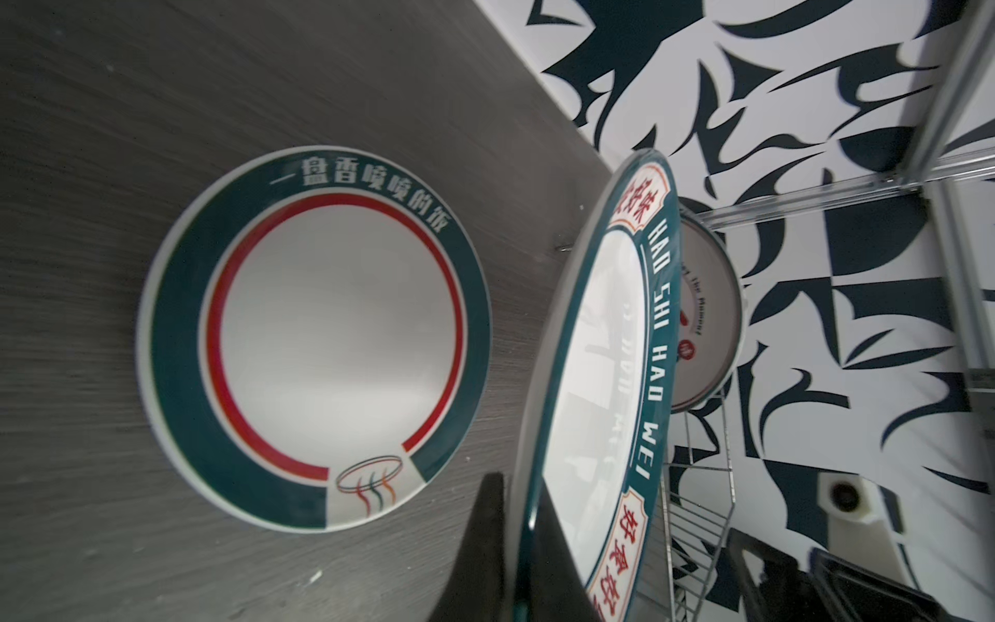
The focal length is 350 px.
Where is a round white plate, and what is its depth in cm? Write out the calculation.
Position in the image: (312, 355)
Edge pixels: (137, 338), (489, 338)
Apparent span = 489 − 137 = 352 px
Physical span ≈ 19.9 cm
Depth = focal length × physical span ÷ apparent span = 350 × 19.9 ÷ 352 = 19.8 cm
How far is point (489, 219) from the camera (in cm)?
33.6
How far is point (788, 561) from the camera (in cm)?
27.3
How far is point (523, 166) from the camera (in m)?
0.39
